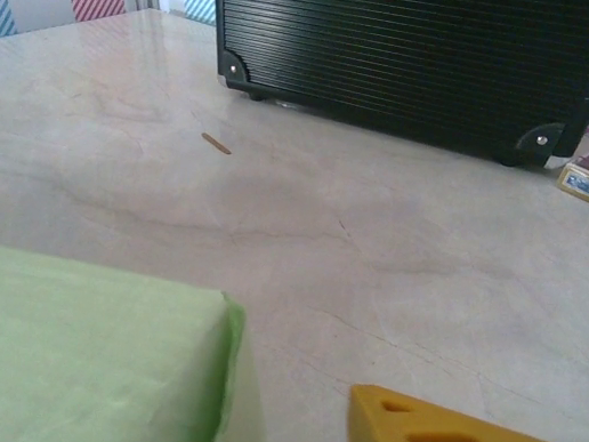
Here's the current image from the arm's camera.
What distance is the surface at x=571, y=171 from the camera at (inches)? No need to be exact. 13
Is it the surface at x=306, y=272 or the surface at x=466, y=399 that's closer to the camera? surface at x=466, y=399
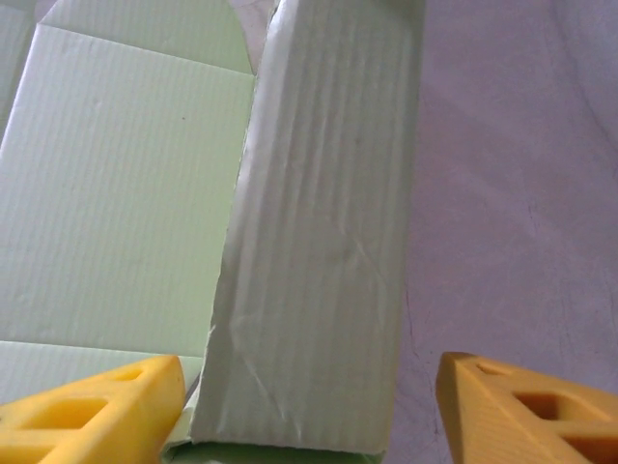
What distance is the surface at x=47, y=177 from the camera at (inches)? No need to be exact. 7
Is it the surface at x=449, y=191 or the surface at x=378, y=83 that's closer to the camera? surface at x=378, y=83
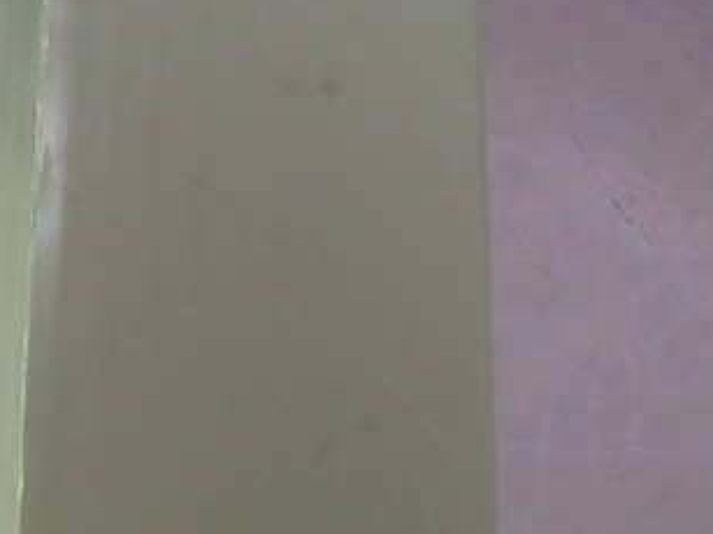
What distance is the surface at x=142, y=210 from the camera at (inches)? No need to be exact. 3
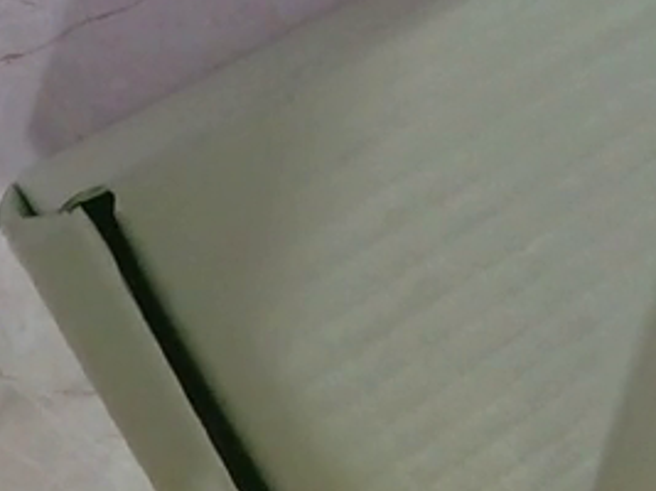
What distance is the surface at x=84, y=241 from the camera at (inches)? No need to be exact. 3
